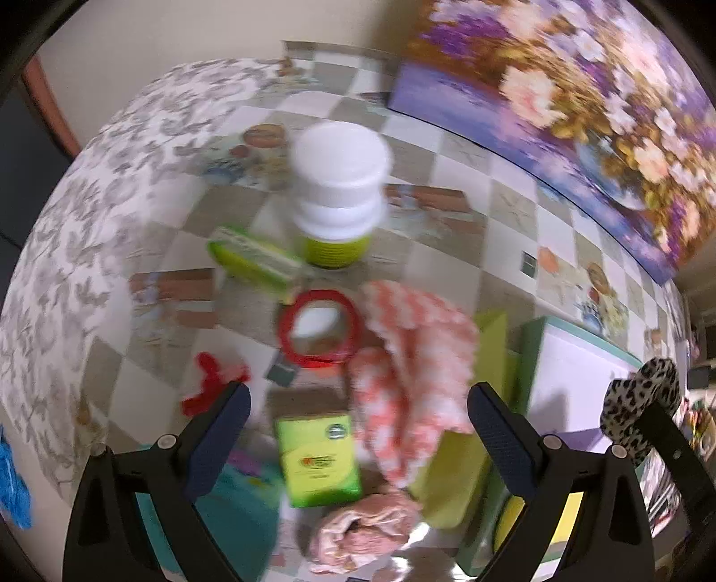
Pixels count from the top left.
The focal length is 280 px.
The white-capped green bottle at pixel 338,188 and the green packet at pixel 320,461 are 15 cm apart.
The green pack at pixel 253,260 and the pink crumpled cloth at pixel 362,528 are 18 cm apart.
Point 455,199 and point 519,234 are 8 cm apart.
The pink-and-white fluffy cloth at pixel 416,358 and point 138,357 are 21 cm apart.
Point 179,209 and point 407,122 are 27 cm apart.
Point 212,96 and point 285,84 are 11 cm apart.
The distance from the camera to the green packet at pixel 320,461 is 15 cm.
